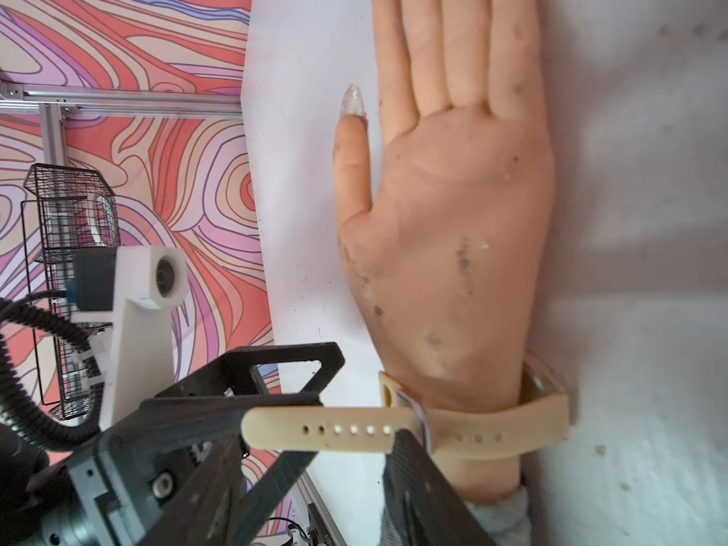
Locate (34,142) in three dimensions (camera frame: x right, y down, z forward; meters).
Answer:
(-0.642, -0.238, 0.508)

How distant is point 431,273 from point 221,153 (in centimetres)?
70.6

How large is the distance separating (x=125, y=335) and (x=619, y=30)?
0.210 metres

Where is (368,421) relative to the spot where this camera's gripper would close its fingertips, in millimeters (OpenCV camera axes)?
(14, -6, 5)

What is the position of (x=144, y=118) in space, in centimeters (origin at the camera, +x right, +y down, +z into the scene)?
(-47.6, -31.4, 60.1)

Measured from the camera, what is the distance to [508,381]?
0.106m

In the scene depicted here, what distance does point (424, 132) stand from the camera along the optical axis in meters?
0.116

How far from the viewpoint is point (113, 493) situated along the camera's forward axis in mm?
106

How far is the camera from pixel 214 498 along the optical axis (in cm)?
6.2

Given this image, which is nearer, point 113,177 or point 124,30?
point 124,30

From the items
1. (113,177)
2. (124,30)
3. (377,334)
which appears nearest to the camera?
(377,334)

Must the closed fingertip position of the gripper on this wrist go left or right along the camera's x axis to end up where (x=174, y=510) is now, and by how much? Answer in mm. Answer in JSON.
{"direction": "left", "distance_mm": 26}

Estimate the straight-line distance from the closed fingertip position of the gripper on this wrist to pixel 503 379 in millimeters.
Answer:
61

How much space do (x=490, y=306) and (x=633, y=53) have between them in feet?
0.230

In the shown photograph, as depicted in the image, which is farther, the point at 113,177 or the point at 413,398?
the point at 113,177

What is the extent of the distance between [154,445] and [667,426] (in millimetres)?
160

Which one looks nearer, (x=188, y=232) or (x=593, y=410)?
(x=593, y=410)

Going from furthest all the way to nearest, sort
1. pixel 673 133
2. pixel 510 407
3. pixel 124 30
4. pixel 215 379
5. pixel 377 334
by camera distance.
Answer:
pixel 124 30 → pixel 215 379 → pixel 377 334 → pixel 510 407 → pixel 673 133

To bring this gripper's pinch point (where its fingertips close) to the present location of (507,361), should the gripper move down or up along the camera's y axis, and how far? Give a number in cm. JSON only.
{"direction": "up", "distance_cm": 2.5}

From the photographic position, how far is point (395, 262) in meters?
0.120

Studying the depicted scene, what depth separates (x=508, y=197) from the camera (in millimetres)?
96

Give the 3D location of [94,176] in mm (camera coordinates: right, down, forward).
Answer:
(-474, -159, 476)

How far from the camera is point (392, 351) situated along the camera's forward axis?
4.88 inches

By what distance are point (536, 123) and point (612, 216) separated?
0.108 ft

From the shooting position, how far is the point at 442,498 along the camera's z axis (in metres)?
0.070

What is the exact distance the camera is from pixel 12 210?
49.0 centimetres

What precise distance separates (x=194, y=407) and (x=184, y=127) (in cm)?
71.5
